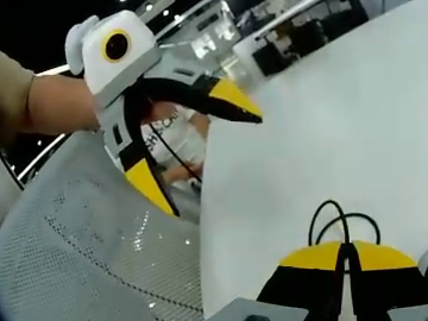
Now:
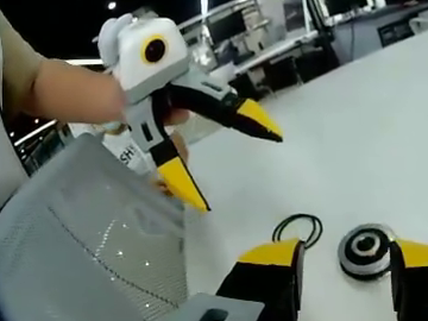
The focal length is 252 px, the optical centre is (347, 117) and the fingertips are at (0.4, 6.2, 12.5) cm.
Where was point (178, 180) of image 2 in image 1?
[143, 184]
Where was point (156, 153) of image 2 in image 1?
[124, 157]
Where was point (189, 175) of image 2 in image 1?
[157, 177]
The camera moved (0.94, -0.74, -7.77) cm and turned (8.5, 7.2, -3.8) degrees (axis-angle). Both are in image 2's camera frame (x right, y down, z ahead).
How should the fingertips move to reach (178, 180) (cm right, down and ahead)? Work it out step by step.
Match in image 1: (143, 184)
Lens distortion: too large to triangulate
Depth ~ 14.7 cm
Right of the camera ~ -12.1 cm
Down from the camera ~ 4.5 cm
Offset = (right, down, depth) - fingertips = (-12.1, 4.5, 14.7) - (0.4, 6.2, 12.5) = (-12.5, -1.7, 2.2) cm
Would closing now pinch that exact spot? no
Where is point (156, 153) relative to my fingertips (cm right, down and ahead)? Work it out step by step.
Match in image 1: (124, 157)
Lens distortion: too large to triangulate
Depth ~ 15.4 cm
Right of the camera ~ -14.9 cm
Down from the camera ~ 2.9 cm
Offset = (right, down, depth) - fingertips = (-14.9, 2.9, 15.4) - (0.4, 6.2, 12.5) = (-15.3, -3.3, 2.9) cm
Would closing now pinch that exact spot? no
